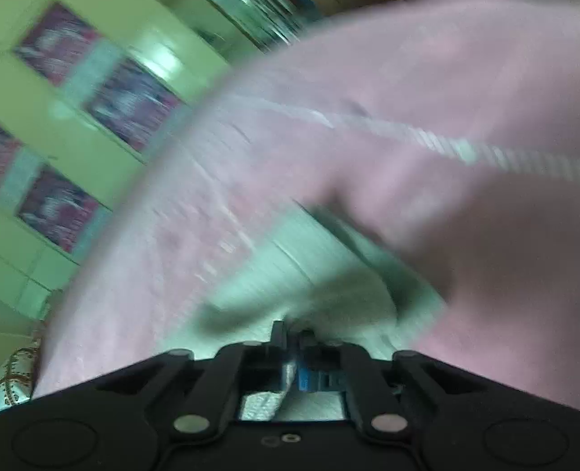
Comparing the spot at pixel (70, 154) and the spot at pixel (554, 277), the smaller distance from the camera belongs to the spot at pixel (554, 277).
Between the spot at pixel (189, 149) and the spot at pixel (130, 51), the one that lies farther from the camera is the spot at pixel (130, 51).
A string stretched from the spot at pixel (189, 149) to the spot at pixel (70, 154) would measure 134.0 centimetres.
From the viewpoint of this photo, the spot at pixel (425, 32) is 29.6 centimetres away.
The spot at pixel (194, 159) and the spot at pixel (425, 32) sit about 48.0 centimetres from each other.
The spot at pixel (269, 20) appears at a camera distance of 350.5 centimetres.
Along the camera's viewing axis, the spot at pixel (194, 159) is 63.3 centimetres out.
